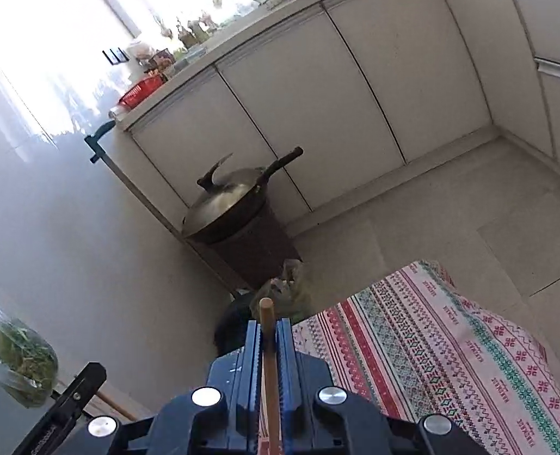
Of point (367, 391) and point (548, 290), the more remote from the camera is point (548, 290).
Point (11, 225) is at a depth of 542 millimeters.
From where the picture was taken, point (275, 261) is about 1084 millimeters away.
Of point (194, 416) and point (227, 245), the camera is closer to point (194, 416).
The z-distance from the camera to point (10, 77) is 645 millimeters.
In the real scene, point (367, 391) and point (227, 245) are separated by 689 millimeters, point to point.
